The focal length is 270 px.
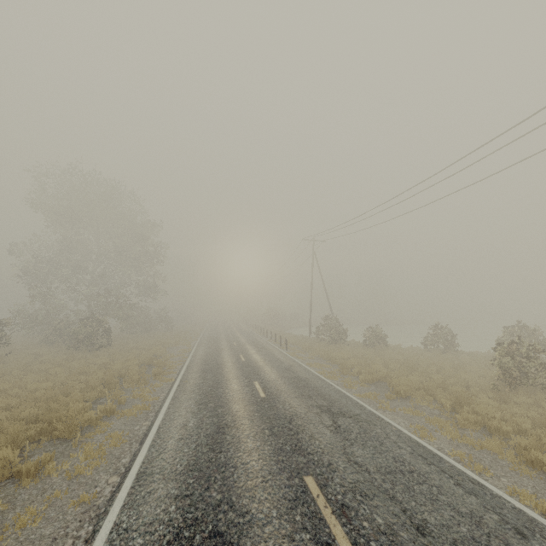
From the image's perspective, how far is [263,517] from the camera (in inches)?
181

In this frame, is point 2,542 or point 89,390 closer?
point 2,542

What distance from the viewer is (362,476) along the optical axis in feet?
18.7

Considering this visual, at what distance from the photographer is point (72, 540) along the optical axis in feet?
14.5

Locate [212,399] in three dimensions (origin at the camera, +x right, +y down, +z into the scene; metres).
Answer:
(-2.34, 4.86, 10.48)

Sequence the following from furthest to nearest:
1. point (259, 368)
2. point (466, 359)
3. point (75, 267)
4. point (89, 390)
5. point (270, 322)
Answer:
point (270, 322)
point (75, 267)
point (466, 359)
point (259, 368)
point (89, 390)

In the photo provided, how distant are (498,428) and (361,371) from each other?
7455mm

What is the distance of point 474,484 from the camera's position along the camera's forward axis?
5633mm

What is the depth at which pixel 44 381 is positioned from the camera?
12.5 metres

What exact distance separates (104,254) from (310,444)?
106 ft

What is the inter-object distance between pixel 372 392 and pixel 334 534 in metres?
8.92

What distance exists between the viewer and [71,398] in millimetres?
9773

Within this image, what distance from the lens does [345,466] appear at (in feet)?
19.9

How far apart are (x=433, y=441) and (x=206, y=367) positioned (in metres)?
12.0

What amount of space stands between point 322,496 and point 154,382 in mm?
11110

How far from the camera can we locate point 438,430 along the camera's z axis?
334 inches

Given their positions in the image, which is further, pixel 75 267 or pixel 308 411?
pixel 75 267

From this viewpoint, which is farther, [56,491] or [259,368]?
[259,368]

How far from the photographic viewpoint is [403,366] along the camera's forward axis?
16.5m

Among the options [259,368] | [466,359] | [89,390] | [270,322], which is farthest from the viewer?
[270,322]

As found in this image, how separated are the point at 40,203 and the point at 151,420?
95.9ft
